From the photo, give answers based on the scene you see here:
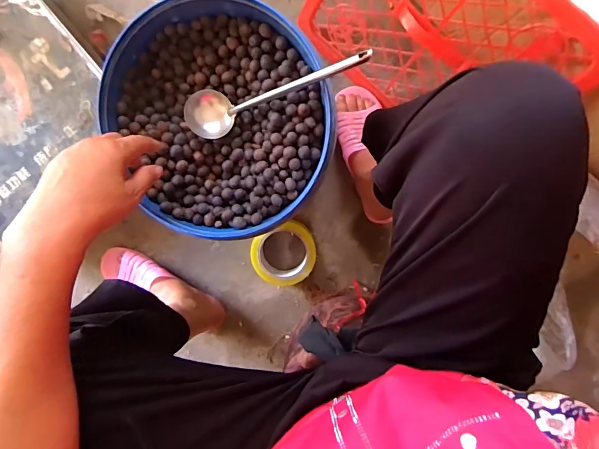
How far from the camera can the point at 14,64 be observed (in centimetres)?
56.7

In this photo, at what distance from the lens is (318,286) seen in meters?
0.699

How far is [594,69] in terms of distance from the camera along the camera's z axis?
46.3cm

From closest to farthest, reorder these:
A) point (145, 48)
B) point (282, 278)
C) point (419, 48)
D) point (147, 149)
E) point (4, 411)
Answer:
1. point (4, 411)
2. point (147, 149)
3. point (145, 48)
4. point (419, 48)
5. point (282, 278)

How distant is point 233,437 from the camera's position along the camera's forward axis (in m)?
0.394

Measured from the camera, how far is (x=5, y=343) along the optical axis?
0.250 m

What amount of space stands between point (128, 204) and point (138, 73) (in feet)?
0.712

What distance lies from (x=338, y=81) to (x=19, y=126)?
0.505 metres

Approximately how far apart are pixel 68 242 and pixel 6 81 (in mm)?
467

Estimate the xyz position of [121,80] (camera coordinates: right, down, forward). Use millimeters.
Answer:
(-202, -163, 439)

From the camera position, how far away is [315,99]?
446 mm

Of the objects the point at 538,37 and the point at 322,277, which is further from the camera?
the point at 322,277

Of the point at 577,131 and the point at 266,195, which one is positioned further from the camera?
the point at 266,195

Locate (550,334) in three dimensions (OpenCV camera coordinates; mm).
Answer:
(398, 174, 623)

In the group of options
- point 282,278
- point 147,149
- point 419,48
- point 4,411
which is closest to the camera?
point 4,411

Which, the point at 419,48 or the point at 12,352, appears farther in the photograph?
the point at 419,48

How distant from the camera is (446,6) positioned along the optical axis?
0.514 metres

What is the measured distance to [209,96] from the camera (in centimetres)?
44.6

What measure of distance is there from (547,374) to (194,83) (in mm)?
675

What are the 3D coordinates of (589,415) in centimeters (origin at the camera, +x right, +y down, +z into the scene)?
(16.7, 11.1, 22.8)

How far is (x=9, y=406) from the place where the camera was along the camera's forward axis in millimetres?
243

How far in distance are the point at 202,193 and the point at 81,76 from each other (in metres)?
0.292

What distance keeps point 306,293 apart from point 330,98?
386 millimetres
